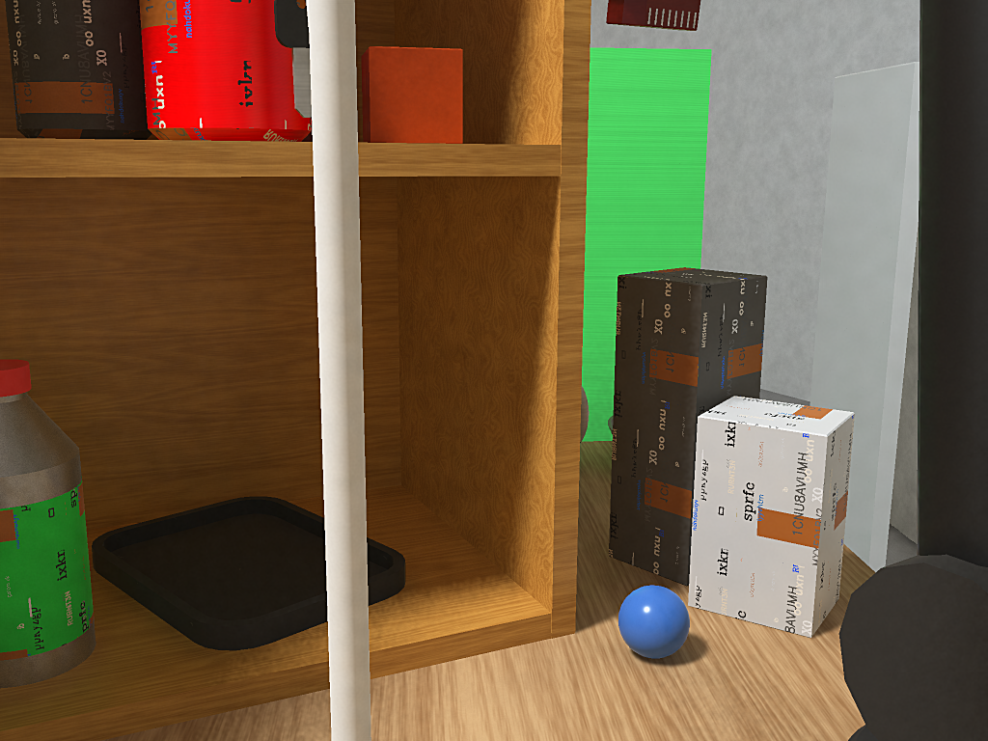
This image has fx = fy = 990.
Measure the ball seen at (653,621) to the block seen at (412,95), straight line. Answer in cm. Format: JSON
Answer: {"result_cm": 31.1}
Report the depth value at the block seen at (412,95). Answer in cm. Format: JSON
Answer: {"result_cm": 52.1}
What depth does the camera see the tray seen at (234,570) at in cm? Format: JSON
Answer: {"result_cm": 62.4}
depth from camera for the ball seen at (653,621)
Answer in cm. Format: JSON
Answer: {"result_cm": 53.7}
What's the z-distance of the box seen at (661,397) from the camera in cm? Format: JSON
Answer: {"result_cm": 64.2}
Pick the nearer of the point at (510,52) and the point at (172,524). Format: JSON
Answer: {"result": "point at (510,52)"}
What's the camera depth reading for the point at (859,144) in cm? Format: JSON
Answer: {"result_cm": 244.1}
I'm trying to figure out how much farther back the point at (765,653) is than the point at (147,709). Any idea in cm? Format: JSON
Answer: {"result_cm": 8.0}
